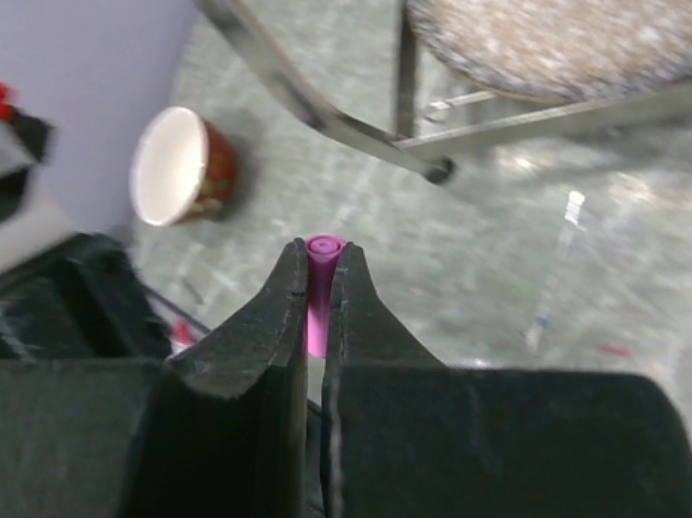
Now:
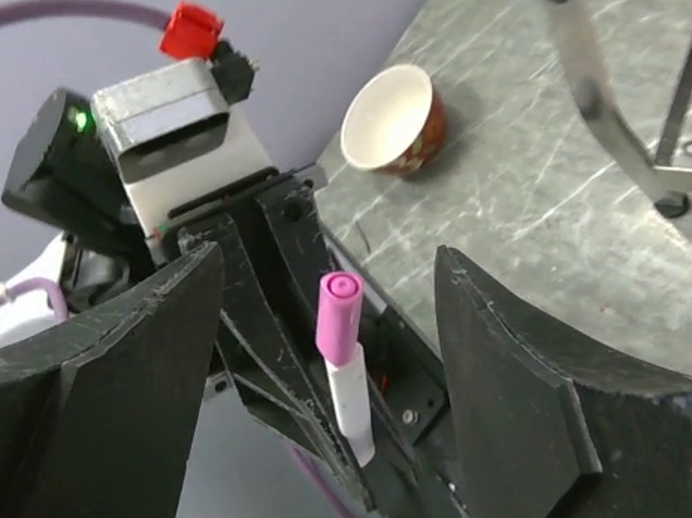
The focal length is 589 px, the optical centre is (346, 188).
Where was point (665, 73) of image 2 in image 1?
hidden
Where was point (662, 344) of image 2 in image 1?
[466, 306]
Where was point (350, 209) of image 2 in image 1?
[173, 266]
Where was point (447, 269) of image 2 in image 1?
on the gripper
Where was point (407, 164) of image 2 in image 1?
[205, 207]
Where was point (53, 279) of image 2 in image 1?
out of view
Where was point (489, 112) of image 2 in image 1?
[269, 130]
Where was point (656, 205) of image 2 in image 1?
[425, 175]
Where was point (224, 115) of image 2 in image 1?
moved
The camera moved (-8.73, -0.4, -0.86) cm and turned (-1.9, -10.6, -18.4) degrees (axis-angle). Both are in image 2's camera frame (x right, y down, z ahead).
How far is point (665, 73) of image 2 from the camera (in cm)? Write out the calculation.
Same point in image 1: hidden, so can't triangulate
Depth by eye ~ 46.6 cm
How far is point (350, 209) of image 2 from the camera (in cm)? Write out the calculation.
Same point in image 1: (173, 266)
Lens distortion: small
Without the rotation = (173, 266) rotated by (1.9, 10.6, 18.4) degrees = (273, 205)
Shift in x = 273 - 350 = -77 px
Pixels from centre = 273 - 346 = -73 px
Depth = (focal length * move right - pixels from centre * move ahead) / shift = (589 * (-8.73) - (-73) * (-0.86)) / (-77) = (-5141.97 - 62.78) / (-77) = -5204.75 / (-77) = 67.6 cm
